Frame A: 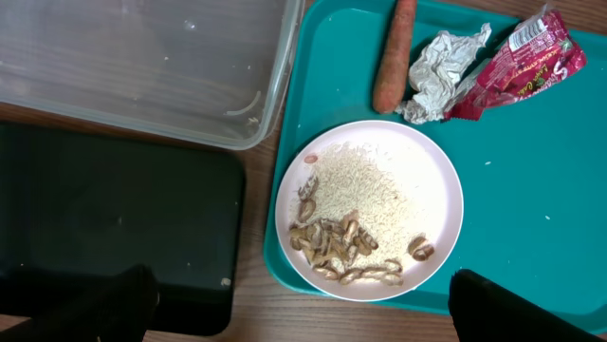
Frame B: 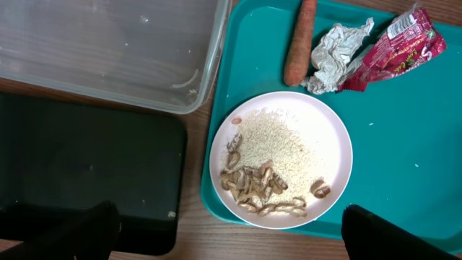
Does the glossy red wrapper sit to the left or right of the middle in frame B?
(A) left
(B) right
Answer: B
